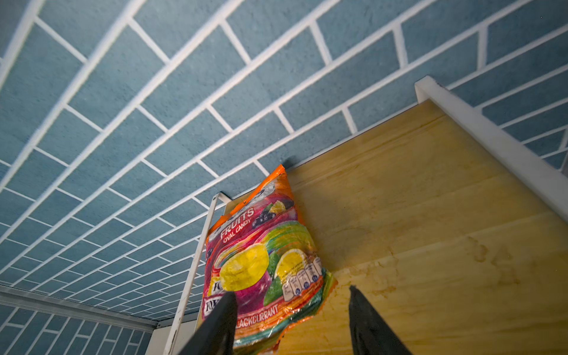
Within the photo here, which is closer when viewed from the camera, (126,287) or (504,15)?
(504,15)

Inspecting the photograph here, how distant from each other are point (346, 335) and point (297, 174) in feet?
0.552

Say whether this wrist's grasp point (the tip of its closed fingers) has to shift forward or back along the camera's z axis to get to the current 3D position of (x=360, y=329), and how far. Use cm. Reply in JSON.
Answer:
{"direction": "back", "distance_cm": 1.9}

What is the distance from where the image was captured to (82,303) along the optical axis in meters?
0.656

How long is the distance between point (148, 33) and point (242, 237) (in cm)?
18.7

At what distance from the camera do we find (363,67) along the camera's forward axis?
19.3 cm

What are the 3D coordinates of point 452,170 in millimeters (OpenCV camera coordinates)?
(128, -11, 156)

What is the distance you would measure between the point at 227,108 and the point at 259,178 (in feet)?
0.338

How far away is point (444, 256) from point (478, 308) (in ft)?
0.093

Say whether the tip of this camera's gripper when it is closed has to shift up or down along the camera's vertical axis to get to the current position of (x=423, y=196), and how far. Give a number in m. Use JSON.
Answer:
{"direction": "up", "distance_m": 0.042}

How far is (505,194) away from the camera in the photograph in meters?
0.128

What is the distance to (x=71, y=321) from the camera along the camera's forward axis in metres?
0.644

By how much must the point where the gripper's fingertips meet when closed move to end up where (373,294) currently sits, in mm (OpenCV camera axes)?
(59, 19, 43)

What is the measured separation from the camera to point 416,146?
0.188 meters

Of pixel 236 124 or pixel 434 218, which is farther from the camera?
pixel 236 124

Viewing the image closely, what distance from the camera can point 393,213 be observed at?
163 mm

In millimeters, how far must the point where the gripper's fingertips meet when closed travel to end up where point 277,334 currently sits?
69

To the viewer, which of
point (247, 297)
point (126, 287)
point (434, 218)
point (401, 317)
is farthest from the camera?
point (126, 287)

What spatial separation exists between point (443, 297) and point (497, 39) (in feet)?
0.711

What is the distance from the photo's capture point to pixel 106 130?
0.769 ft

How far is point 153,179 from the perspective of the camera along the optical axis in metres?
0.289

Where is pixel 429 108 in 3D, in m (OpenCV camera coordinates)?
(0.144, -0.074, 0.204)

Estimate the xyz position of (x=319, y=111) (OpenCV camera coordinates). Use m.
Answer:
(0.034, -0.077, 0.223)

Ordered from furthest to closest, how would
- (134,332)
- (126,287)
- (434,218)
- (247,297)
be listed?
(134,332) → (126,287) → (247,297) → (434,218)

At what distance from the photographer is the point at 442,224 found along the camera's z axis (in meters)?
0.138

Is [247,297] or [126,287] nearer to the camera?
[247,297]

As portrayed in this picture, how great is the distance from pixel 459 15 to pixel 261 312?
0.277 metres
